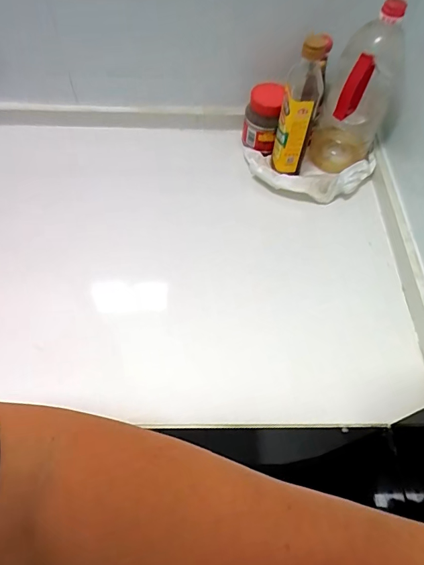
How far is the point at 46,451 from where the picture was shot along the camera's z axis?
18.1 centimetres

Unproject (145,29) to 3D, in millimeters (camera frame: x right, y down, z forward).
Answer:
(-92, -353, 543)

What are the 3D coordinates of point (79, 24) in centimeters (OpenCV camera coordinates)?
(-17.7, -34.5, 52.2)

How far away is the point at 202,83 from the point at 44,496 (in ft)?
2.60

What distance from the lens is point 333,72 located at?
2.282 feet

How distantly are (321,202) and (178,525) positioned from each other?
649mm

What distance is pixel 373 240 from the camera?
694 millimetres

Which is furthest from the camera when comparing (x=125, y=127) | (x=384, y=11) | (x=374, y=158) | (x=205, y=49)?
(x=125, y=127)

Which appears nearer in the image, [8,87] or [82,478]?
[82,478]

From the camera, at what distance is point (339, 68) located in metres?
0.68

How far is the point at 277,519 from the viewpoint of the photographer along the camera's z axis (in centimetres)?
16.9

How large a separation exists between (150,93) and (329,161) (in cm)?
39.3

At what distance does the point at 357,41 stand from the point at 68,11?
43.2cm

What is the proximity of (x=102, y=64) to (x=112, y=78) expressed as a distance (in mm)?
61

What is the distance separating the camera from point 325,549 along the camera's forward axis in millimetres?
161

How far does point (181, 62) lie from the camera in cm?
69.0

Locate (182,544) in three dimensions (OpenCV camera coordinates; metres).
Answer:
(-0.012, 0.107, 0.164)

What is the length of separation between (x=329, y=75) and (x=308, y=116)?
0.463 feet

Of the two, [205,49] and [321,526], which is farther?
[205,49]

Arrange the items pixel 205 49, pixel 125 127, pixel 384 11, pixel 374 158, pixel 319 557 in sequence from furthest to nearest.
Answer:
pixel 125 127 → pixel 374 158 → pixel 205 49 → pixel 384 11 → pixel 319 557

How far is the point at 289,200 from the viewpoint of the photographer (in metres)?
0.74

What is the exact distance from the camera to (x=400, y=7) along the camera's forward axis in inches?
21.60
